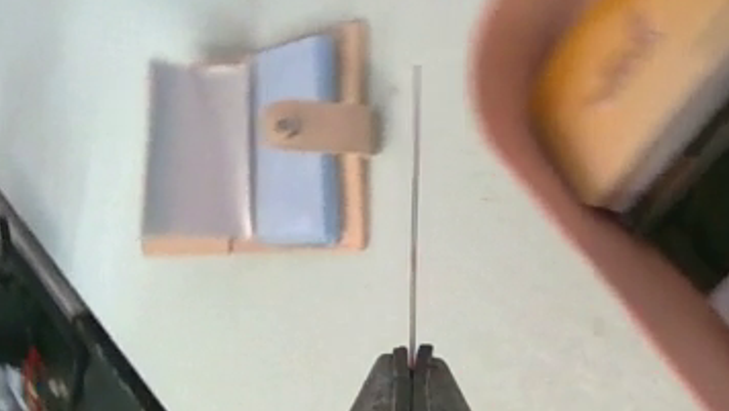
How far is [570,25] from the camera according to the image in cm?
29.1

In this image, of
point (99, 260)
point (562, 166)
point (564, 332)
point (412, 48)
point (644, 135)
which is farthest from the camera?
point (99, 260)

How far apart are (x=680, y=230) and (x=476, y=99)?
0.08m

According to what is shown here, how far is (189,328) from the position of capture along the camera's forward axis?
52.8cm

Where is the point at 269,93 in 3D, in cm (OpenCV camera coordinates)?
(-4.6, -5.5, 44.7)

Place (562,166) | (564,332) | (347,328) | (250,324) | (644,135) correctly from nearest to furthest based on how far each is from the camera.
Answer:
(644,135), (562,166), (564,332), (347,328), (250,324)

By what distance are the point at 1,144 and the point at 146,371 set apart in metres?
0.32

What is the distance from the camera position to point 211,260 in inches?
20.03

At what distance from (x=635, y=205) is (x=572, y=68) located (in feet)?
0.16

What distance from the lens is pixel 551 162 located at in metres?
0.29

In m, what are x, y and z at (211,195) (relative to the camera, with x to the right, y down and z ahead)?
(-0.077, -0.005, 0.461)

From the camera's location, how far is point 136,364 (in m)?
0.58

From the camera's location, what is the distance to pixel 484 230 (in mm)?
345

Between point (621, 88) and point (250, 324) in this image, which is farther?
point (250, 324)

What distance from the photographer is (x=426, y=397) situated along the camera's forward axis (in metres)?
0.12

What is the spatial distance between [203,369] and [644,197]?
0.32 m

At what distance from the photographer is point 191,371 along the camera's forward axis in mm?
524

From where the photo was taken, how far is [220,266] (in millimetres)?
501

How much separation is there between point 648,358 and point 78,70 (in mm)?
501

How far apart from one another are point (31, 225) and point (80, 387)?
15.9 centimetres

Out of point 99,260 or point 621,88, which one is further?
point 99,260

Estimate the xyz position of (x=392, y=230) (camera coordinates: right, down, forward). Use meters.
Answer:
(0.013, 0.011, 0.388)

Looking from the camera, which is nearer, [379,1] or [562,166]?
[562,166]
